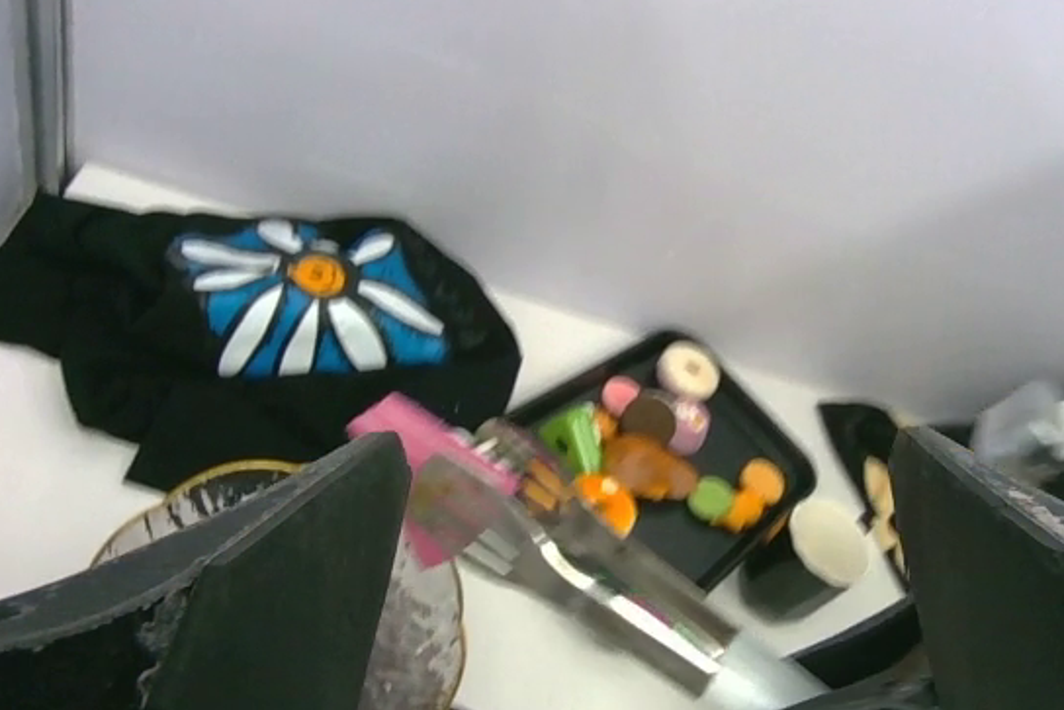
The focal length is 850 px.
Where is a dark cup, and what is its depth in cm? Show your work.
Position in the image: (808, 562)
Edge pixels: (759, 613), (854, 514)
Span in pixels = √((854 - 759)² + (613 - 514)²) = 137 px
Real span ≈ 12.4 cm
Depth = focal length · real span / span in pixels = 850 · 12.4 / 137 = 76.9 cm
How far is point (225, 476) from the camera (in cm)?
40.0
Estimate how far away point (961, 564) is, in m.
0.116
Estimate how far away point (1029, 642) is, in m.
0.095
